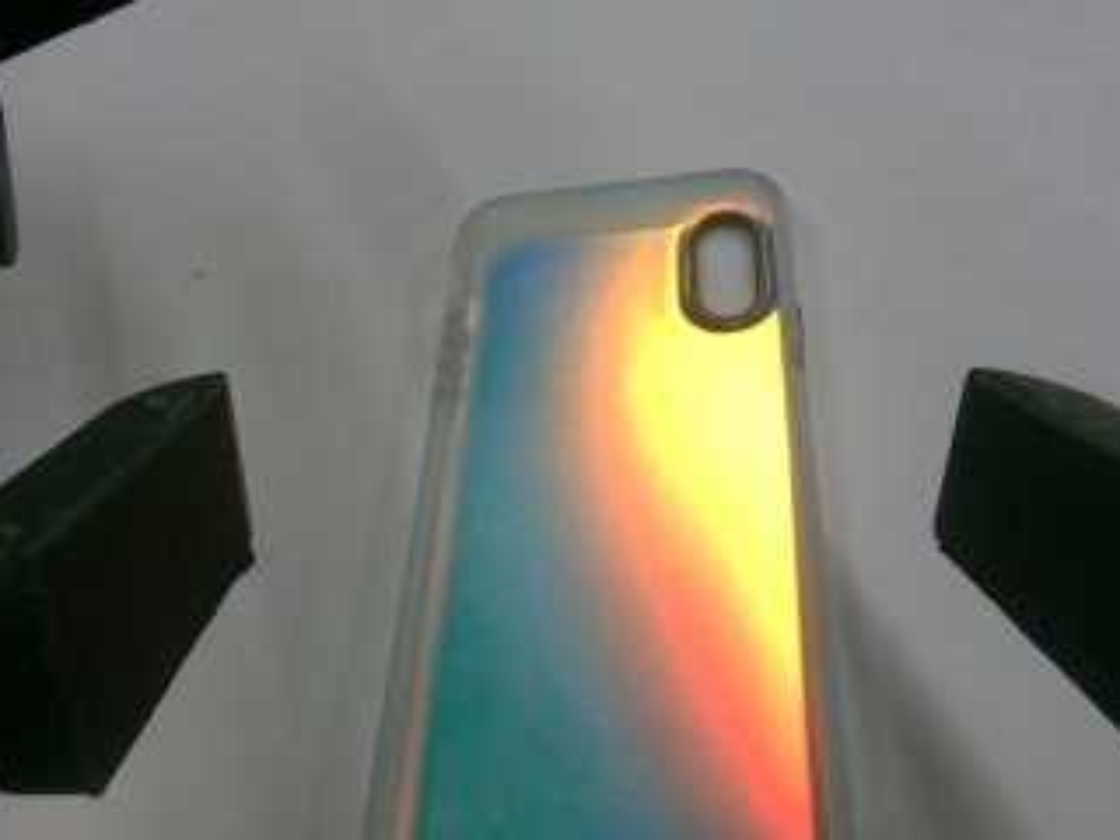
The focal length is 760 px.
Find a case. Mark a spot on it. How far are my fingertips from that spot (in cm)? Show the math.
Where the fingertips would meet: at (597, 464), depth ≈ 11.2 cm
Case: at (638, 561), depth ≈ 14.2 cm
Forward = object depth − fingertip depth = 14.2 − 11.2 = 3.0 cm
Right of the fingertips ≈ 1.0 cm
Down from the fingertips ≈ 2.0 cm
Straight-line distance = √(forward² + right² + down²) = √(3.0² + 1.0² + 2.0²) = 3.7 cm
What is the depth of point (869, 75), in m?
0.192
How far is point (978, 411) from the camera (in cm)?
8.3
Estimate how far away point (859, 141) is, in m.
0.182
